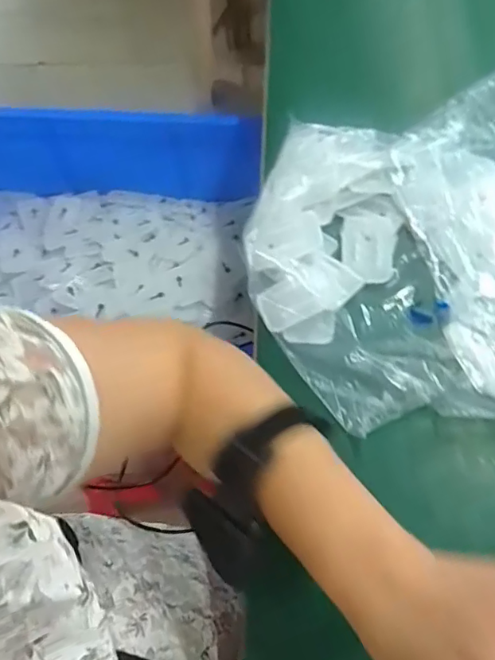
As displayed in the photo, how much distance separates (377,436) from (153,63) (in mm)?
1707

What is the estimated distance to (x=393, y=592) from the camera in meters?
0.21

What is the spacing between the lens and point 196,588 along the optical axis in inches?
16.07

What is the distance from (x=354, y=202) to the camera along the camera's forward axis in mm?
494

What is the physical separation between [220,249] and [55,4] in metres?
1.55

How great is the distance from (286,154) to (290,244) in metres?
0.11

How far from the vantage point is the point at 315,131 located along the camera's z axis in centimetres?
52.8

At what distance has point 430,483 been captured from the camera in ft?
1.17

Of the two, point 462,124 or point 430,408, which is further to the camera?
point 462,124

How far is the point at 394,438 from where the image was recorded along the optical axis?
37.2 centimetres

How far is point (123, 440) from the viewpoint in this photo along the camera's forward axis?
0.30 metres

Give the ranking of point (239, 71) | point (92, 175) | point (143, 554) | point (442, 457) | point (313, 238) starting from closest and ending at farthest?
1. point (442, 457)
2. point (143, 554)
3. point (313, 238)
4. point (92, 175)
5. point (239, 71)

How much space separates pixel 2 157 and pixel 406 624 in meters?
0.86

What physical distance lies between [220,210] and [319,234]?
1.334 feet

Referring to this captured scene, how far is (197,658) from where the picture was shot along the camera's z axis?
1.124ft

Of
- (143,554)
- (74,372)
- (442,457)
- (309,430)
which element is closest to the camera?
(74,372)

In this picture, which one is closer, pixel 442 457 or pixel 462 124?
pixel 442 457

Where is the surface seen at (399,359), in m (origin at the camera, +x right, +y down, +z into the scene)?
(0.117, 0.023, 0.385)

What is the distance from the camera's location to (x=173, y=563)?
422 mm

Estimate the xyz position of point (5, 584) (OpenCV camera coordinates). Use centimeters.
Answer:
(-8.2, 8.8, 17.8)

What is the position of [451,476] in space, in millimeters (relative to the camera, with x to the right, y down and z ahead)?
(152, 109, 355)

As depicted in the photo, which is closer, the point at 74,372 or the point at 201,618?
the point at 74,372

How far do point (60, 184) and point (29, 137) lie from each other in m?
0.08
